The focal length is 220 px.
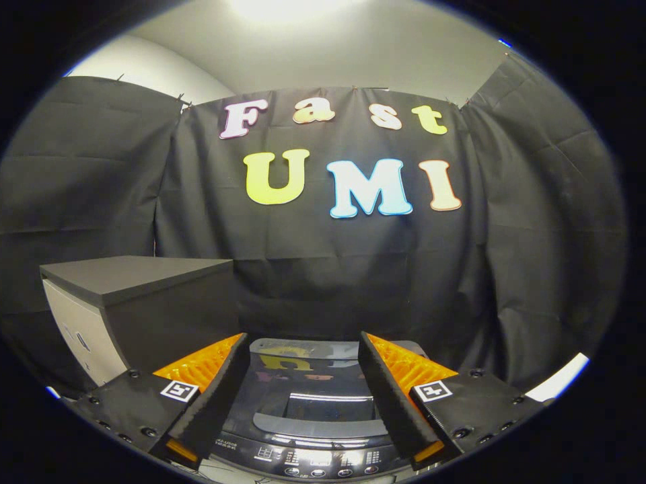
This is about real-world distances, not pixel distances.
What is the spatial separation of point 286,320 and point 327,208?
1.939 feet

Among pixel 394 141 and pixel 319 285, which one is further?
pixel 394 141

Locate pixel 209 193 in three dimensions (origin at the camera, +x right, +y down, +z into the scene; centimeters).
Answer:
(-55.6, -28.0, 96.6)

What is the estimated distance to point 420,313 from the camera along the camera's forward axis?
34.02 inches

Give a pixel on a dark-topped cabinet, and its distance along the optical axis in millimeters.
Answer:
(142, 296), 187 millimeters

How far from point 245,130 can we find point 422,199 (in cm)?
102.9

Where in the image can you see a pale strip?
(555, 382)

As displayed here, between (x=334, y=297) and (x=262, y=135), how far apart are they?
40.40 inches

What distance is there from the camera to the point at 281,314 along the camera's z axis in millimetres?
911

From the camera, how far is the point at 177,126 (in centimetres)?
99.4

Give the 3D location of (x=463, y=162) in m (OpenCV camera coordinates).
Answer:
(0.747, -0.487, 0.914)

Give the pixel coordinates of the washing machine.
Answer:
[304, 431]

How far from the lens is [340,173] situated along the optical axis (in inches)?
37.64

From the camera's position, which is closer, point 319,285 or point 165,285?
point 165,285

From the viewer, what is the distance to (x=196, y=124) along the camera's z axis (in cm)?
101.7

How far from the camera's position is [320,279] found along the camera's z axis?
0.890m

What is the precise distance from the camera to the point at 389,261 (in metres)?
0.887

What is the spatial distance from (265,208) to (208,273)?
68.4 centimetres

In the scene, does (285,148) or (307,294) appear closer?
(307,294)

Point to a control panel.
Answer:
(313, 463)

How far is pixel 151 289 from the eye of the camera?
20.6 centimetres
